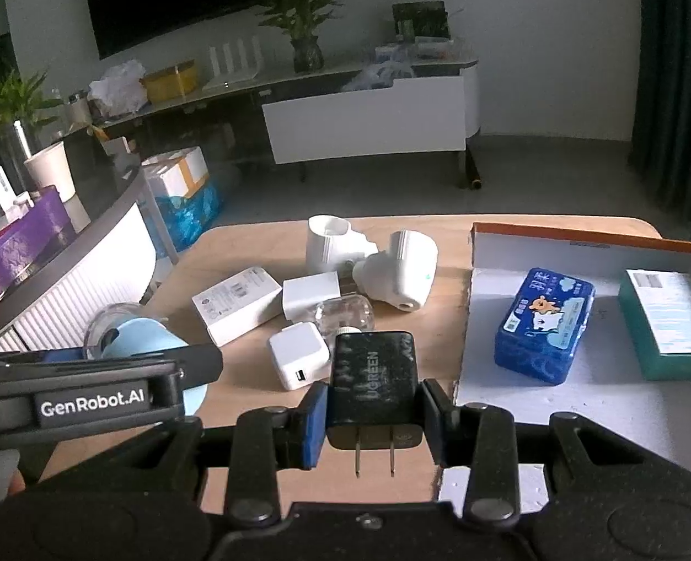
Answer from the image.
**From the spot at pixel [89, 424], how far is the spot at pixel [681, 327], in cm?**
34.8

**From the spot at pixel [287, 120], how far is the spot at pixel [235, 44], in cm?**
56.2

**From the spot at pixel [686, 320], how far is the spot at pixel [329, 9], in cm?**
141.9

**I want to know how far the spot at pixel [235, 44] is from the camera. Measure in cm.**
138.5

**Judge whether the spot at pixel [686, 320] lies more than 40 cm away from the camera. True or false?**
False

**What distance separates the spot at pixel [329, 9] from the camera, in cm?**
120.8

